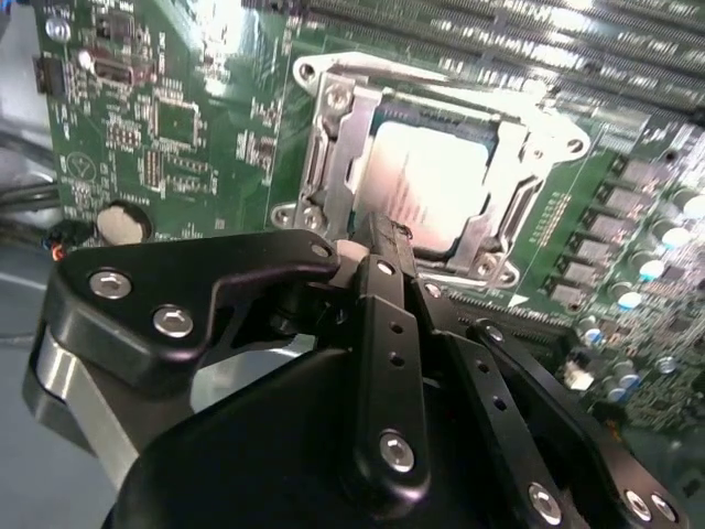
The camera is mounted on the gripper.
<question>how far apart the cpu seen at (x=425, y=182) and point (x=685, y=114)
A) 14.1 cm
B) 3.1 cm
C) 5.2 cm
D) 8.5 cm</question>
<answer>D</answer>
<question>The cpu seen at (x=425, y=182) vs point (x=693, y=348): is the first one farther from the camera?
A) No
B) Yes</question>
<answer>A</answer>
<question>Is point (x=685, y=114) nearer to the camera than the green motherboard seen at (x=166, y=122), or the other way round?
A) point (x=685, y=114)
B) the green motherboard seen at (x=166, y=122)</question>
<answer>A</answer>
